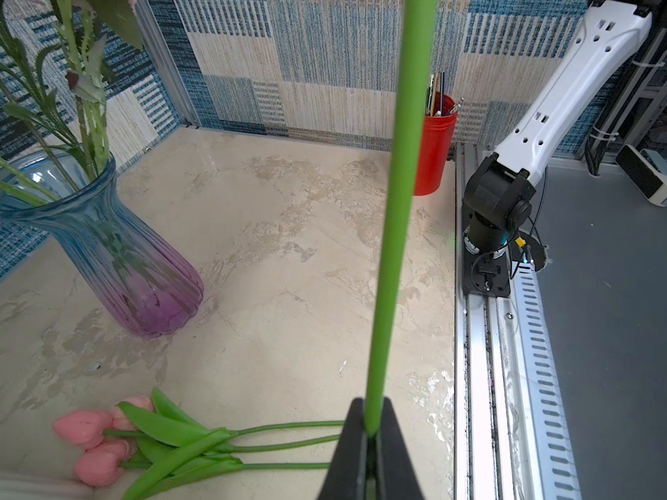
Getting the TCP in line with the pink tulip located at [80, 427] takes 289 millimeters to the left and 186 millimeters down.
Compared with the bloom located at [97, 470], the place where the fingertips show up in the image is higher.
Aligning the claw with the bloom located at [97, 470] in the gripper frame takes 271 millimeters to the left and 220 millimeters down.
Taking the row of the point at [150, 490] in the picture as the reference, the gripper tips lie above it.
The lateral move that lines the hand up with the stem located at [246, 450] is 141 millimeters to the left.
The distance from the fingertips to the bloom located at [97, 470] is 363 millimeters.
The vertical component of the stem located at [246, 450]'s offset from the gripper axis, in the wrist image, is 239 millimeters down.
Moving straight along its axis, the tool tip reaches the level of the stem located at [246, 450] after 128 millimeters.
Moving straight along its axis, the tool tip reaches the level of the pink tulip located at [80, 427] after 117 millimeters.
